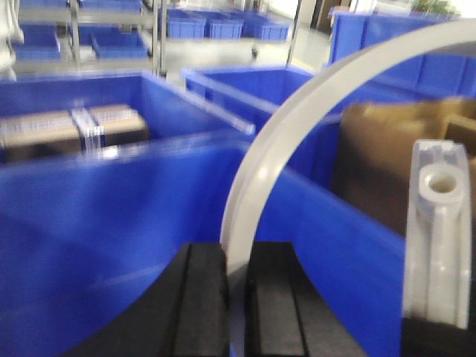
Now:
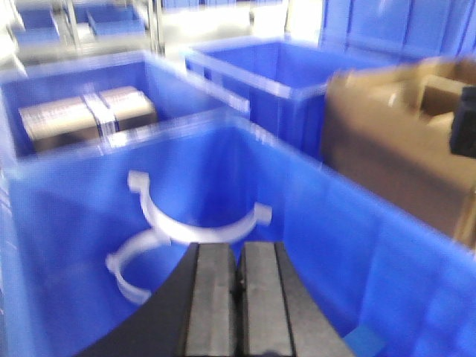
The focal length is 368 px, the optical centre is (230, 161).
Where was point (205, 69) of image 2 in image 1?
[206, 90]
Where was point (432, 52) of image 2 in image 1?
[450, 92]
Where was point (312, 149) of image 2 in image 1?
[321, 184]
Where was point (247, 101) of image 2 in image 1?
[252, 124]
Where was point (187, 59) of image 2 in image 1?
[187, 78]
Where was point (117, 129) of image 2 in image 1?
[102, 145]
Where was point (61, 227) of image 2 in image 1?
[13, 255]
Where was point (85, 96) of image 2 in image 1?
[73, 110]
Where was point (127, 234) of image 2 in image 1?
[97, 269]
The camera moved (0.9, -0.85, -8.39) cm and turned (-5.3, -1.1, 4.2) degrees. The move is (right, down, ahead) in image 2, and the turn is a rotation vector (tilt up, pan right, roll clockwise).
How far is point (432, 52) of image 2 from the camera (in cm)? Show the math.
In image 1: (450, 92)
Lens distortion: small
With the camera's turn undone = (450, 92) rotated by (5.3, 1.1, -4.2) degrees = (458, 38)
Parallax in x = 458 − 432 = 26 px
Pixels from centre = 458 − 230 = 228 px
Depth = (focal length × move right − pixels from centre × move ahead) ÷ parallax = (368 × 0.9 − 228 × (-8.39)) ÷ 26 = (331.2 − (-1912.92)) ÷ 26 = 2244.12 ÷ 26 = 86.3 cm
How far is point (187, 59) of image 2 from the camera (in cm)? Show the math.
In image 1: (187, 78)
Lens distortion: small
With the camera's turn undone = (187, 78) rotated by (5.3, 1.1, -4.2) degrees = (186, 45)
Parallax in y = 45 − 59 = -14 px
Pixels from centre = 45 − 161 = -116 px
Depth = (focal length × move down − pixels from centre × move ahead) ÷ parallax = (368 × (-0.85) − (-116) × (-8.39)) ÷ (-14) = (-312.8 − 973.24) ÷ (-14) = -1286.04 ÷ (-14) = 91.9 cm
